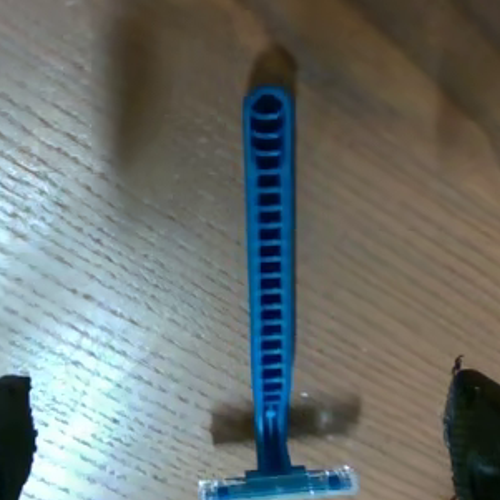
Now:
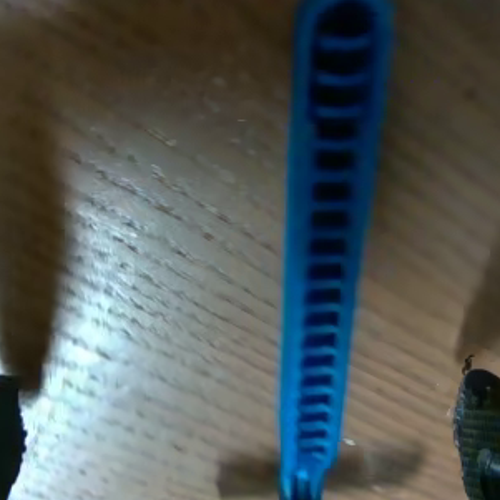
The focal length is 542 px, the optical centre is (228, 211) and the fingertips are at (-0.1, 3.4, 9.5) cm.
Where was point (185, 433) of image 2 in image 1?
[187, 386]
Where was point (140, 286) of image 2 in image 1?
[156, 270]
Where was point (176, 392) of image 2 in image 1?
[181, 352]
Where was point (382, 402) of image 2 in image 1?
[324, 360]
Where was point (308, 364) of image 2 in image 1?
[264, 331]
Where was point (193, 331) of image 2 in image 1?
[191, 303]
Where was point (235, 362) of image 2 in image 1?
[220, 328]
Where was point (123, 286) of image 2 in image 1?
[146, 270]
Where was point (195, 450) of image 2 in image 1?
[194, 401]
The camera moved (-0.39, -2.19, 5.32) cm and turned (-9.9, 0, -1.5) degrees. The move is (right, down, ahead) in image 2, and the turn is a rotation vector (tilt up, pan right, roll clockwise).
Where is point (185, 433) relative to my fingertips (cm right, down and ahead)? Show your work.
Match in image 1: (187, 386)
Lens distortion: small
Without the rotation = (187, 386) rotated by (9.9, 0, 1.5) degrees = (185, 286)
Parallax in y = 286 - 433 = -147 px
Pixels from centre = 286 - 211 = 75 px
Depth = (focal length · move down - pixels from centre · move ahead) / parallax = (542 · (-2.19) - 75 · 5.32) / (-147) = (-1186.98 - 399) / (-147) = -1585.98 / (-147) = 10.8 cm
Right of the camera = (x - centre x) · depth / focal length = (185 - 228) · 10.8 / 542 = -0.9 cm
Down from the camera = (y - centre y) · depth / focal length = (433 - 211) · 10.8 / 542 = 4.4 cm
Offset = (right, down, depth) - fingertips = (-0.9, 4.4, 10.8) - (-0.1, 3.4, 9.5) = (-0.8, 1.0, 1.3) cm
Between the fingers? maybe
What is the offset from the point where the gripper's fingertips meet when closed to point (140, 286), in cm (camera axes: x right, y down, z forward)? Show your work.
Match in image 1: (156, 270)
Lens distortion: small
Without the rotation = (156, 270) rotated by (9.9, 0, 1.5) degrees = (156, 174)
Parallax in y = 174 - 286 = -112 px
Pixels from centre = 174 - 211 = -37 px
Depth = (focal length · move down - pixels from centre · move ahead) / parallax = (542 · (-2.19) - (-37) · 5.32) / (-112) = (-1186.98 - (-196.84)) / (-112) = -990.14 / (-112) = 8.8 cm
Right of the camera = (x - centre x) · depth / focal length = (140 - 228) · 8.8 / 542 = -1.4 cm
Down from the camera = (y - centre y) · depth / focal length = (286 - 211) · 8.8 / 542 = 1.2 cm
Offset = (right, down, depth) - fingertips = (-1.4, 1.2, 8.8) - (-0.1, 3.4, 9.5) = (-1.3, -2.2, -0.7) cm
Between the fingers? no
